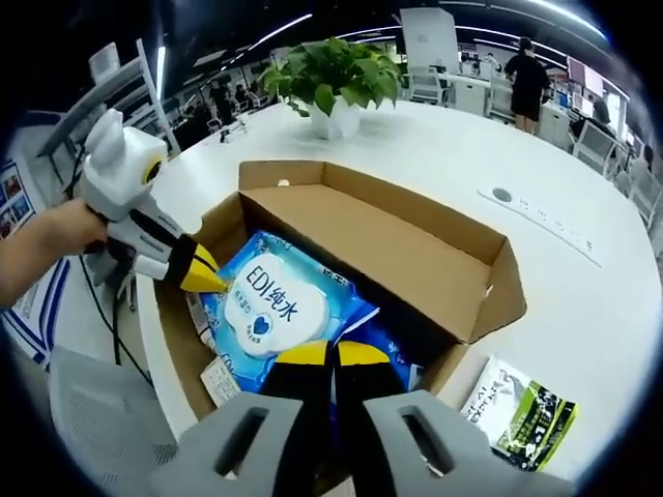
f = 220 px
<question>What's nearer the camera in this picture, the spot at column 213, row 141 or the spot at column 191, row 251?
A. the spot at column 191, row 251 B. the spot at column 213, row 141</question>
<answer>A. the spot at column 191, row 251</answer>
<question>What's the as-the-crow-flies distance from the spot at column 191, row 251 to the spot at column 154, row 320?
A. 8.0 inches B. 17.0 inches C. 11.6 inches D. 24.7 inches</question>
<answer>A. 8.0 inches</answer>
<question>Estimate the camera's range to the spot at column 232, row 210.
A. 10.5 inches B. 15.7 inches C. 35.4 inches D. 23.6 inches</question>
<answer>A. 10.5 inches</answer>
